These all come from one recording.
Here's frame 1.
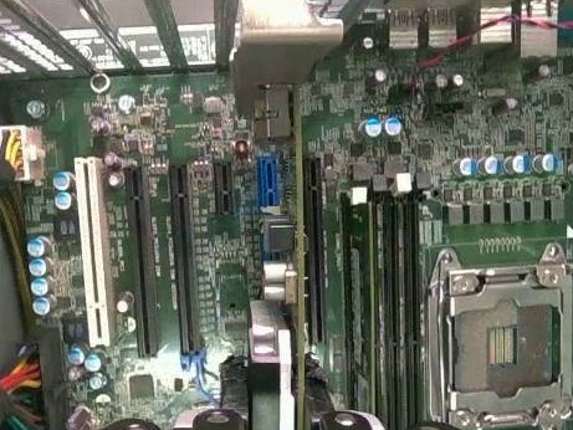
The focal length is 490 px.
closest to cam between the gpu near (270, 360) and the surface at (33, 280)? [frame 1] Depth-wise, of the gpu near (270, 360) and the surface at (33, 280), the nearer is the gpu near (270, 360).
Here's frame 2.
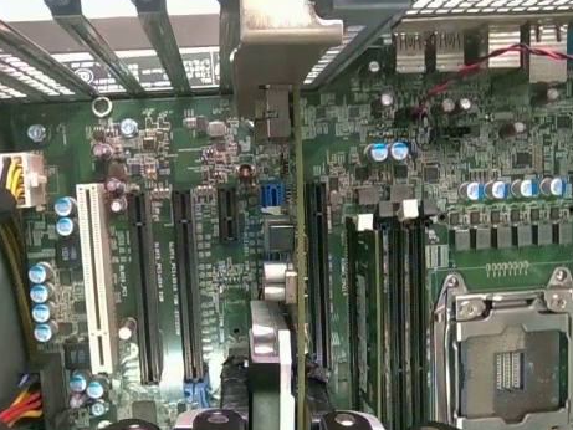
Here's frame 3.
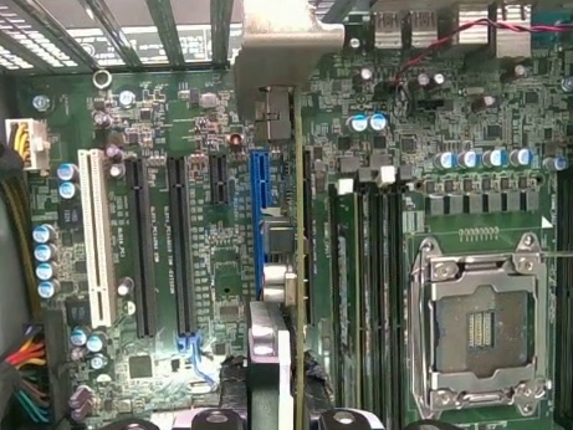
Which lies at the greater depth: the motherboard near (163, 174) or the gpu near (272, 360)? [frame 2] As for the motherboard near (163, 174) and the gpu near (272, 360), the farther away is the motherboard.
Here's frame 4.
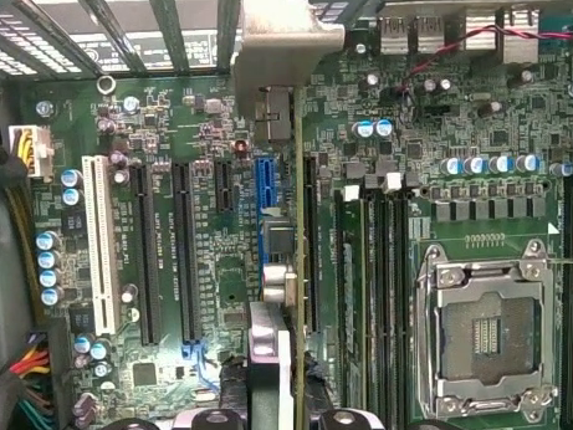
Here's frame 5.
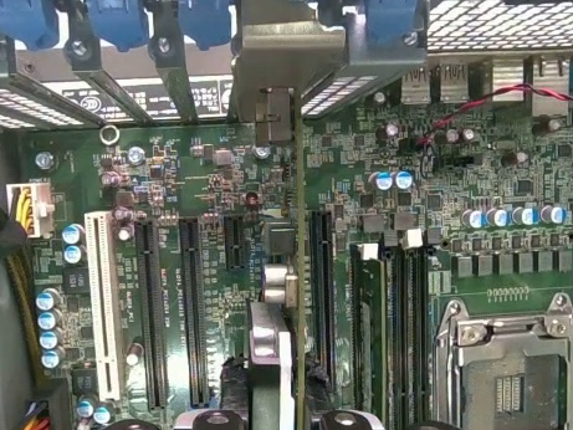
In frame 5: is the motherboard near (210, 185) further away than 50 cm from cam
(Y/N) N.
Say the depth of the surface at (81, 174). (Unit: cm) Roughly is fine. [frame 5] The surface at (81, 174) has a depth from the camera of 22 cm.
